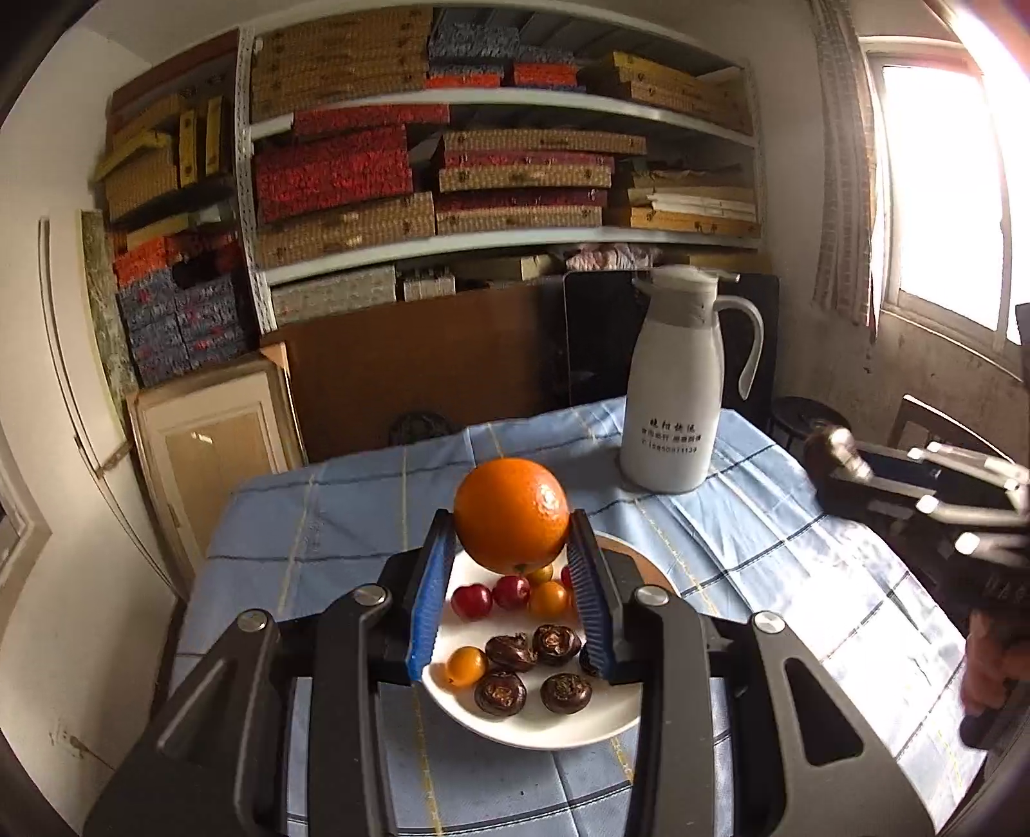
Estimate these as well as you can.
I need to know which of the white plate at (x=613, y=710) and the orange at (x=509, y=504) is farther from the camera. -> The white plate is more distant.
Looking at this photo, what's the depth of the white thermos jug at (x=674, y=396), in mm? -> 465 millimeters or so.
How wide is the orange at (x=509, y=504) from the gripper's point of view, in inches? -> My estimate is 1.3 inches.
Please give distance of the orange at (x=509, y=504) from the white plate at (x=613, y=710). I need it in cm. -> I'd say 27.8 centimeters.
